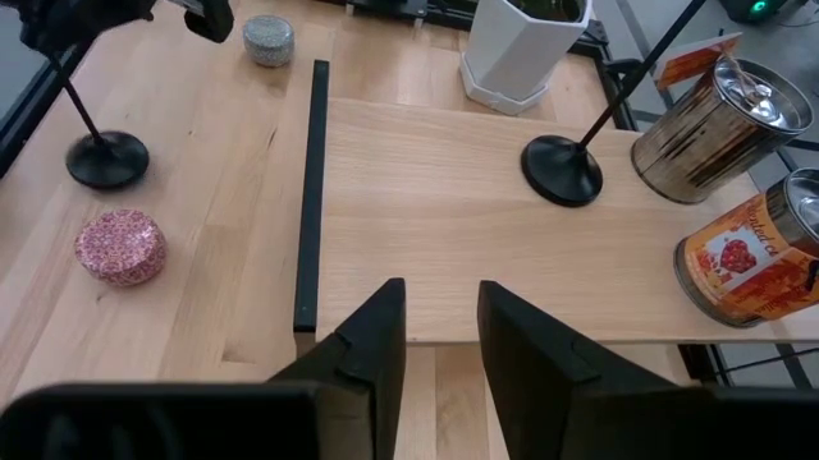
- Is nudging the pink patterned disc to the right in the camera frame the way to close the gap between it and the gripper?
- Yes
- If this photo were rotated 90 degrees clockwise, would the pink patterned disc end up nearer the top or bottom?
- Top
